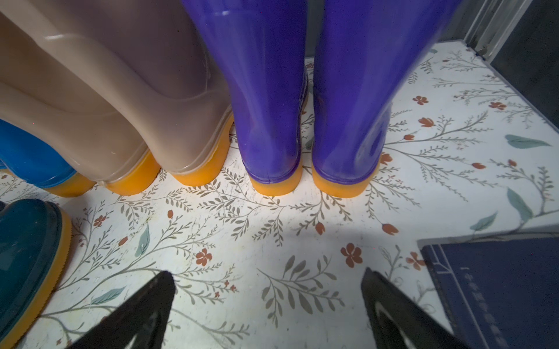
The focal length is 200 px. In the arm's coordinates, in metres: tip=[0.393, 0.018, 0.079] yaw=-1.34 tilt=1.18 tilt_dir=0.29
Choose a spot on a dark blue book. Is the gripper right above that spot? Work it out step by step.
Dark blue book: at (498, 287)
Where the gripper would land: (283, 306)
Error right in the image ≈ 0.137 m
Error up in the image ≈ 0.008 m
Image right, in the arm's axes = (cos(yaw), sin(yaw)) = (cos(-1.34), sin(-1.34)) = (0.229, -0.973)
Image up, in the arm's axes = (-sin(yaw), cos(yaw)) = (0.973, 0.229)
Move = error right × image right + error up × image up = 0.137 × (0.229, -0.973) + 0.008 × (0.973, 0.229) = (0.039, -0.131) m
Goal = tip + move = (0.393, 0.018) + (0.039, -0.131) = (0.432, -0.113) m
Length of the move = √(0.039² + (-0.131)²) = 0.137 m
Lined up (within 0.02 m)? 0.137 ≥ 0.02, so no
